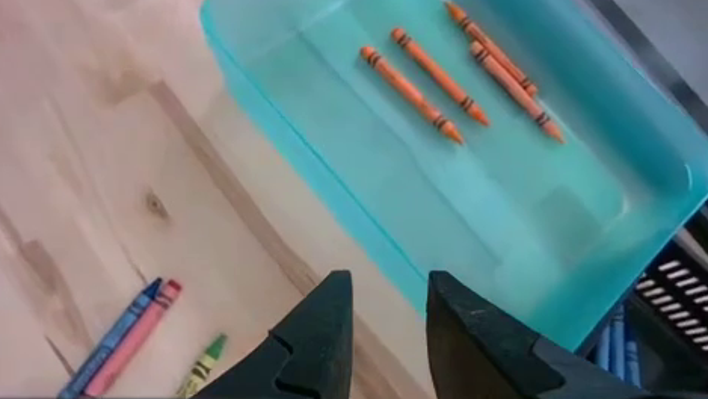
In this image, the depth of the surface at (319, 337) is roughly 7.3 cm.
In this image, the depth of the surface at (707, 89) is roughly 149.4 cm.
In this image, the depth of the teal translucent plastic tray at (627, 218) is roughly 32.6 cm.
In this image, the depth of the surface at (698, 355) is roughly 30.3 cm.
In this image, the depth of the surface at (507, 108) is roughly 34.0 cm.
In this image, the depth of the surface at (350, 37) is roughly 33.8 cm.
